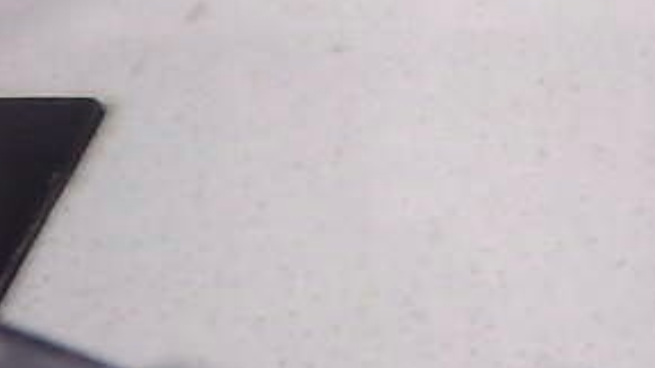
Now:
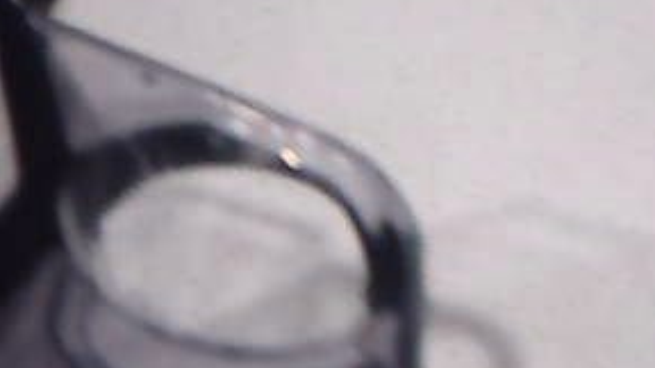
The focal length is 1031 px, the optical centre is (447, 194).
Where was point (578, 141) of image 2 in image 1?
[634, 301]
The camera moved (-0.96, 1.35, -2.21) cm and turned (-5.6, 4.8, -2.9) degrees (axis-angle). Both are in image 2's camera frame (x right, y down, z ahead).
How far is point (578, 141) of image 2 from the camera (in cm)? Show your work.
In image 1: (634, 301)
Lens distortion: small
Without the rotation = (634, 301) rotated by (5.6, -4.8, 2.9) degrees = (542, 206)
Disparity in y = 206 - 141 = 65 px
Pixels from centre = 206 - 194 = 12 px
Depth = (focal length · move down - pixels from centre · move ahead) / disparity = (1031 · 1.35 - 12 · (-2.21)) / 65 = (1391.85 - (-26.52)) / 65 = 1418.37 / 65 = 21.8 cm
